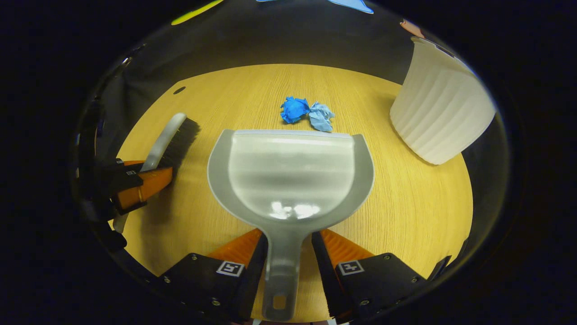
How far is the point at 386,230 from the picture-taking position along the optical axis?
15.0 cm

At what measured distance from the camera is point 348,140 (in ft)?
0.650

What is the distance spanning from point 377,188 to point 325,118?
0.147 metres

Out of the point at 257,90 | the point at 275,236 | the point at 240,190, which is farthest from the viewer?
the point at 257,90

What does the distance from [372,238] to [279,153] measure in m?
0.184

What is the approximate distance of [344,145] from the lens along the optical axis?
19.8 cm

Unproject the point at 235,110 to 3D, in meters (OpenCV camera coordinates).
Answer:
(-0.110, -0.128, 0.258)

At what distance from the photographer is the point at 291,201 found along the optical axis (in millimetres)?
169

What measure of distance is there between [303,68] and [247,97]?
0.237 metres

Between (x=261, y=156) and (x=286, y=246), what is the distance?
5.12 inches

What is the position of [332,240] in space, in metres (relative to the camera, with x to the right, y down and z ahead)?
(0.040, 0.079, 0.115)

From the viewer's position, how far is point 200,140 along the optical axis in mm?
224

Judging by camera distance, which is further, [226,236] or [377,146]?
[377,146]

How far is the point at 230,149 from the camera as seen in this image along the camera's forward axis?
0.195 meters

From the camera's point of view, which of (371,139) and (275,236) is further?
(371,139)

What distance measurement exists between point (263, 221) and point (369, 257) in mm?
116

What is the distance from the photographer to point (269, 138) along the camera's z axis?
20.2 cm

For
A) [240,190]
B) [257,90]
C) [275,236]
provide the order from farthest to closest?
[257,90] → [240,190] → [275,236]

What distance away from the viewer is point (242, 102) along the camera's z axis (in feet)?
0.887

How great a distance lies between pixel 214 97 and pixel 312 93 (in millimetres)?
241

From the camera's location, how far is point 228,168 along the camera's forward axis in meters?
0.184

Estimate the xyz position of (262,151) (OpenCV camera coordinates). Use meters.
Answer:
(-0.037, -0.023, 0.196)

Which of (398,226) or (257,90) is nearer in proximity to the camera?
(398,226)
